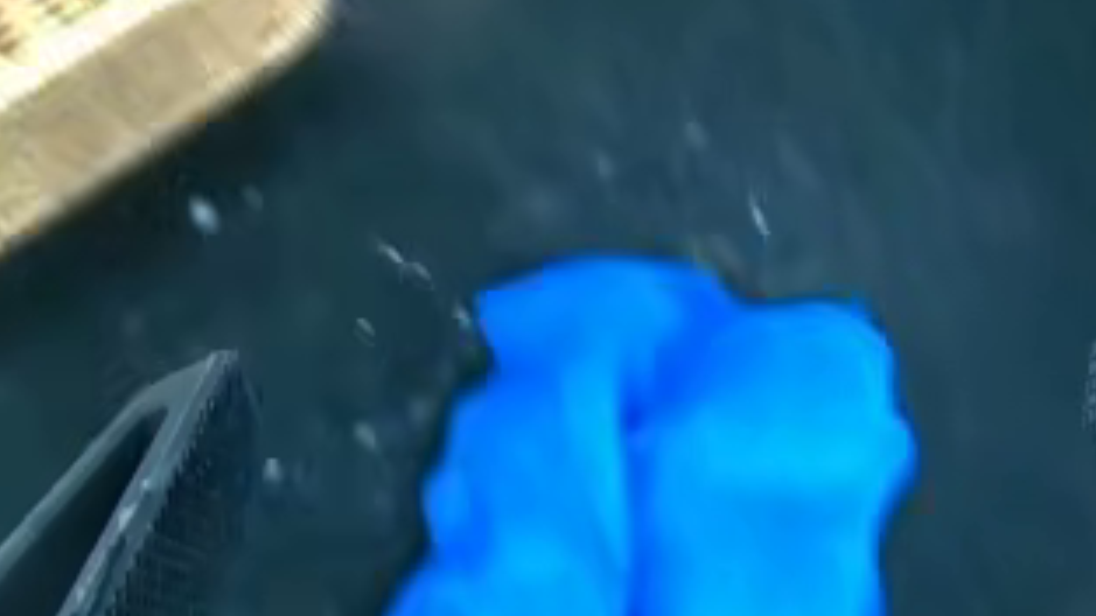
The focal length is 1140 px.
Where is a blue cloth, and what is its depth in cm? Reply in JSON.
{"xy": [653, 544], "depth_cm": 29.4}
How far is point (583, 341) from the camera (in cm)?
30.9
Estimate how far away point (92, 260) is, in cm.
32.0
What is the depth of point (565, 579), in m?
0.28
